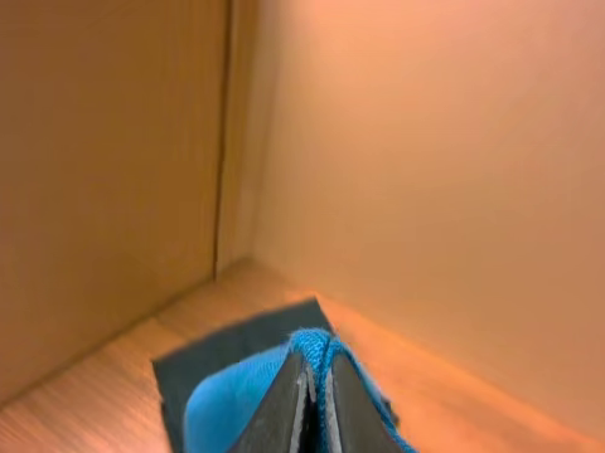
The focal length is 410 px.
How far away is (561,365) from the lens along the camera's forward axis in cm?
62.4

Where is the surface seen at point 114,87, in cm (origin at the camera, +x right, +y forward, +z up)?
(-23.9, 52.8, 17.7)

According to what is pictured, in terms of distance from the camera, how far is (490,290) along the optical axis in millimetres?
644

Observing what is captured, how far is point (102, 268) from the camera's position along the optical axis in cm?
63.1

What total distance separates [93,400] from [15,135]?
1.253 ft

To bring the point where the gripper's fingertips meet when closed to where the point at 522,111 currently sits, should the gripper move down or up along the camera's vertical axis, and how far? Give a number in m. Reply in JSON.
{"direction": "up", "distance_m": 0.186}

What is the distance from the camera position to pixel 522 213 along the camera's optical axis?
572 millimetres

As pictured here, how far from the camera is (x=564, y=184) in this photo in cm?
52.8

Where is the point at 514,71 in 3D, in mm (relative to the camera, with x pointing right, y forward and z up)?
(274, 512, 201)

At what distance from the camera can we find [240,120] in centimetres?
75.6

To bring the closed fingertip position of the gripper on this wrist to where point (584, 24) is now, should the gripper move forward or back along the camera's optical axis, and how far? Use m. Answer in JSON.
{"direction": "forward", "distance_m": 0.360}

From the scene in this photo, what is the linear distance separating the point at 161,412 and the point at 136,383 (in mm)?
69

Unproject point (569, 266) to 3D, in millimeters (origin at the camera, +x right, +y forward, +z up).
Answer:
(381, 563, -57)

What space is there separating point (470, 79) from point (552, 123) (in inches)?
4.74

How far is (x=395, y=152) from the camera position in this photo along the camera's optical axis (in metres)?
0.649

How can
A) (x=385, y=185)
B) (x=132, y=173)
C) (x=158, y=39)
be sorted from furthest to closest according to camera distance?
(x=385, y=185), (x=132, y=173), (x=158, y=39)

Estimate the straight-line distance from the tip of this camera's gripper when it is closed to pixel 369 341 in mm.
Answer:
728

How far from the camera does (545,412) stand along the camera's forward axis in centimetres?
67.0

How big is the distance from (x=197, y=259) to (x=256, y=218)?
0.154 metres

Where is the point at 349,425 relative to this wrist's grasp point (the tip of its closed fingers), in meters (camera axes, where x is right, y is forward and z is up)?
(0.004, -0.034, 0.004)

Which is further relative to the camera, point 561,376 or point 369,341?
point 369,341

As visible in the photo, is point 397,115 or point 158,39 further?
point 397,115

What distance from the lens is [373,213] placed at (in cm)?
71.5

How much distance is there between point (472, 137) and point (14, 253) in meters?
0.617

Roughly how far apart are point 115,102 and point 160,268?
1.001ft

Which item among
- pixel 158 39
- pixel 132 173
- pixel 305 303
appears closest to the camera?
pixel 158 39

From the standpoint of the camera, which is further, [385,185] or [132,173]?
[385,185]
